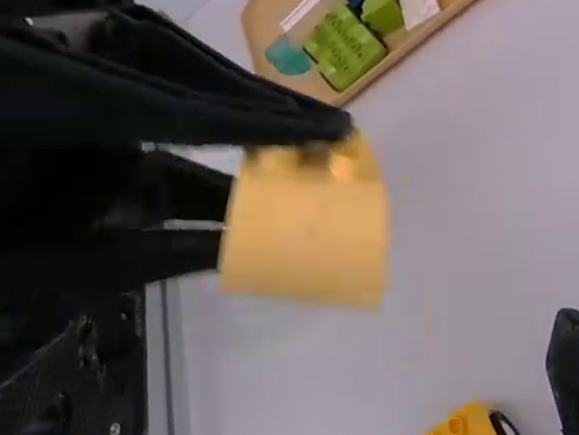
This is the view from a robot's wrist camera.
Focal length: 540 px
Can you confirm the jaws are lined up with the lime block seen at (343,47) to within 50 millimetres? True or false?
false
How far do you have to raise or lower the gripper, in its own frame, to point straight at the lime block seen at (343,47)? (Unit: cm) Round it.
Down: 6 centimetres.
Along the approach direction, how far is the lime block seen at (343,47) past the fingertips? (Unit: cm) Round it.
Approx. 41 centimetres.
